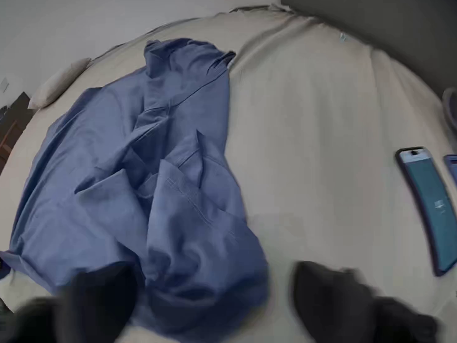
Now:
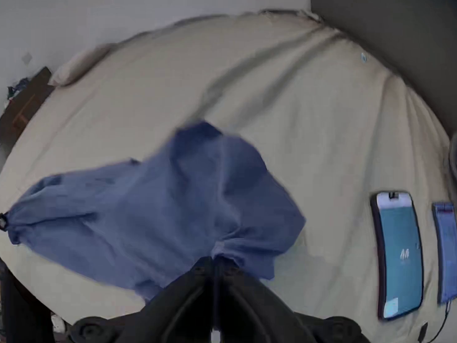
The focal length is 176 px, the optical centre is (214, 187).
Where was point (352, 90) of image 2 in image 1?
[344, 65]
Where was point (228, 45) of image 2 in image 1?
[210, 40]
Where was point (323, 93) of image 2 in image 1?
[319, 69]
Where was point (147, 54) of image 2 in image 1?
[126, 62]
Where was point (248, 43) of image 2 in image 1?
[230, 36]
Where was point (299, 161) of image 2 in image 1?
[318, 131]
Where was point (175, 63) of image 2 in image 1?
hidden
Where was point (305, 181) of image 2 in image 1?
[331, 149]
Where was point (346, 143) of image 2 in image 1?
[355, 110]
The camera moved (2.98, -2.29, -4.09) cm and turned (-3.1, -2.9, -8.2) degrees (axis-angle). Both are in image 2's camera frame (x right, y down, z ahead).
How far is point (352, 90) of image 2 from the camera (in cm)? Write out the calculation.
Match in image 1: (344, 65)
Lens distortion: too large to triangulate
Estimated depth ≈ 25.6 cm
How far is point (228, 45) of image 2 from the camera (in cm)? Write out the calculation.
Match in image 1: (210, 40)
Lens distortion: too large to triangulate
Estimated depth ≈ 42.7 cm
